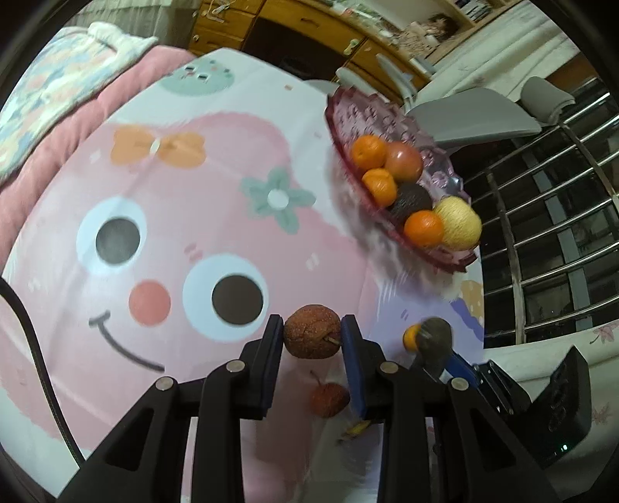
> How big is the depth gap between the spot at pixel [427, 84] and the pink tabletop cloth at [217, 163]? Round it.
47 cm
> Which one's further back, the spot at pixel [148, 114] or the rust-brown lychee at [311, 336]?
the spot at pixel [148, 114]
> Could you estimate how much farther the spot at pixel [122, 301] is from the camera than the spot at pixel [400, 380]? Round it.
6 cm
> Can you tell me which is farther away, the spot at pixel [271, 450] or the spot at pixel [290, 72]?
the spot at pixel [290, 72]
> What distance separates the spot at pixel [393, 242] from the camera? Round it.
28 cm
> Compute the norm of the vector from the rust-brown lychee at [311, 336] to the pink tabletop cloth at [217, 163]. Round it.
18 cm
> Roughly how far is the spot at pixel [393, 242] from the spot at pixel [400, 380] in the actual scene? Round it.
23 cm
